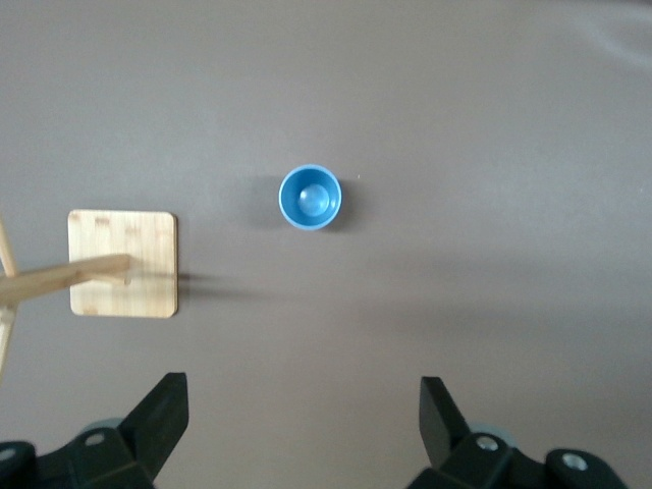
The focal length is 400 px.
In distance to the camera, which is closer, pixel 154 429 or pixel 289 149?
pixel 154 429

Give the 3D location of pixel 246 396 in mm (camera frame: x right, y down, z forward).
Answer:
(-132, 234, 623)

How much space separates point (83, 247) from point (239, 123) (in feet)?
0.982

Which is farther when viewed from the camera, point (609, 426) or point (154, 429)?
point (609, 426)

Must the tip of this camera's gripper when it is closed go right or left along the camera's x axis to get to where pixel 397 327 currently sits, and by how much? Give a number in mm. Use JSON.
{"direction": "right", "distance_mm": 117}

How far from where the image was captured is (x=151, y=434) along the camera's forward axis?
0.122 meters

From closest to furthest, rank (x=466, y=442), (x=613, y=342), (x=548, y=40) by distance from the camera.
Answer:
1. (x=466, y=442)
2. (x=548, y=40)
3. (x=613, y=342)

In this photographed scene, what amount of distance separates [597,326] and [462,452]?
2.132 feet

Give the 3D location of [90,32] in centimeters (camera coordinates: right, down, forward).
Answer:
(-34.9, -31.7, 57.2)

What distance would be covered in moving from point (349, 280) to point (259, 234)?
0.508 ft

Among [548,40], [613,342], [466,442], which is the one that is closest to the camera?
[466,442]

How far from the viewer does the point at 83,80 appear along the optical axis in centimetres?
57.7

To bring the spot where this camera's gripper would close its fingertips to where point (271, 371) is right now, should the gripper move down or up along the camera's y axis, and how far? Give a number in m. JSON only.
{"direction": "down", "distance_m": 0.130}

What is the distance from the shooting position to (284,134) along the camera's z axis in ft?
1.928

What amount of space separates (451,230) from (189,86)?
448 millimetres

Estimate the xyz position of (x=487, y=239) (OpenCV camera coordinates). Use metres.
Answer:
(0.243, -0.014, 0.605)

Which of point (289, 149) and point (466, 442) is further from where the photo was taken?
point (289, 149)

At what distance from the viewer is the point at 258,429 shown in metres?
0.628

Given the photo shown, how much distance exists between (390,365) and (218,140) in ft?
1.425

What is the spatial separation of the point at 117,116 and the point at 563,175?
2.225ft

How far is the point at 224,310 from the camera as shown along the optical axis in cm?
61.0

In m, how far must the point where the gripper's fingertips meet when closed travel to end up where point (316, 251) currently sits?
0.443

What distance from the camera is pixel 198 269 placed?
1.980ft

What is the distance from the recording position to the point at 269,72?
1.901ft

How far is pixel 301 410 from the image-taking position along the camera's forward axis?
2.051 ft

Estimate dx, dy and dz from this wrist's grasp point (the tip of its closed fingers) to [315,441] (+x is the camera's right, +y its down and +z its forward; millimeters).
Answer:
(-12, 247, 466)

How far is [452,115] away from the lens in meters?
0.588
